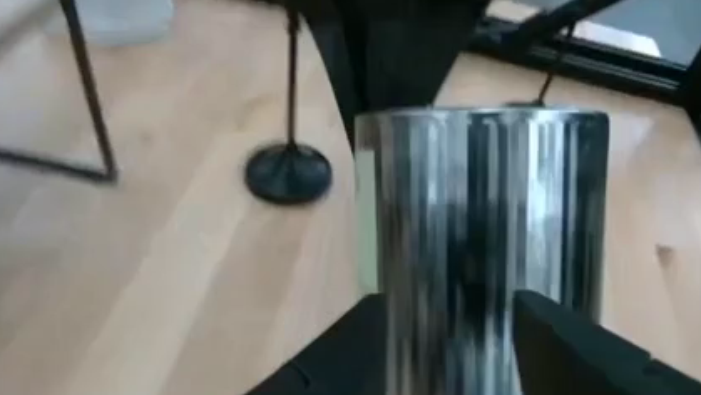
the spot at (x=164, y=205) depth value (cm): 40.0
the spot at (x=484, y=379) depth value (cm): 12.9
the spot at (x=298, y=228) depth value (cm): 40.0
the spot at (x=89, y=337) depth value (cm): 31.9
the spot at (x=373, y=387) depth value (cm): 8.3
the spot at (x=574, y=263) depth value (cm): 13.2
